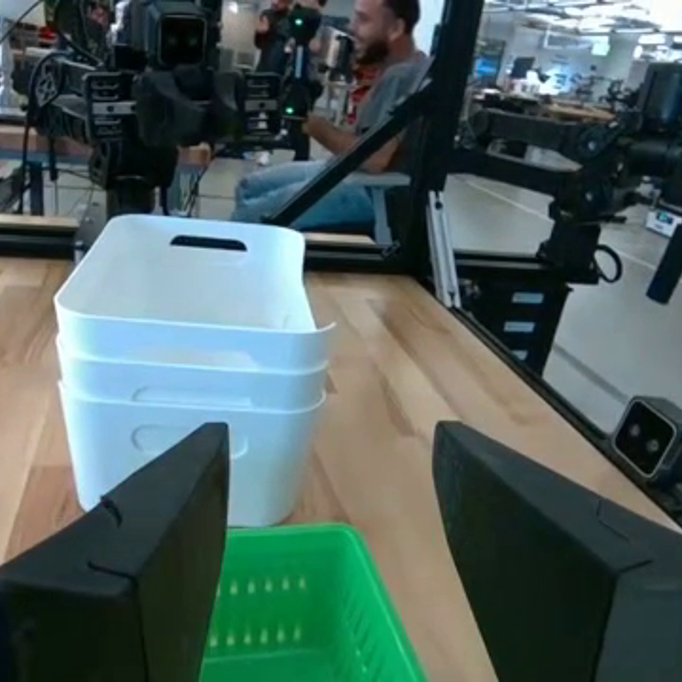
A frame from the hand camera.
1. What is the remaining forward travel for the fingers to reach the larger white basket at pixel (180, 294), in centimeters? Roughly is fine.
36 centimeters
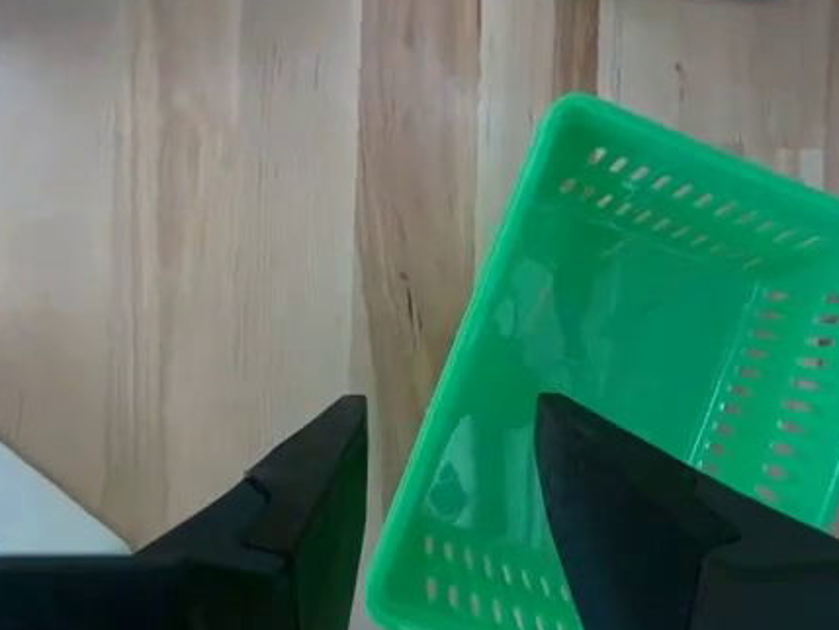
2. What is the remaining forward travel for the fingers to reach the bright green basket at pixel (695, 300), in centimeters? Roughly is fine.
12 centimeters
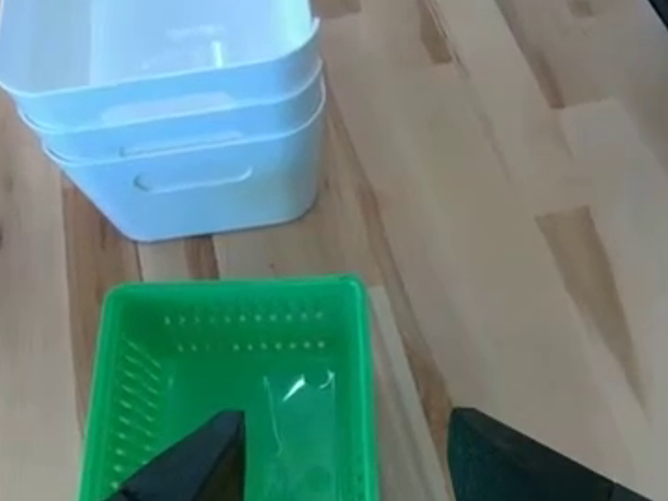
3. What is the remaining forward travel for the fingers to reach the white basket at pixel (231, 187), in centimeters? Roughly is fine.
22 centimeters
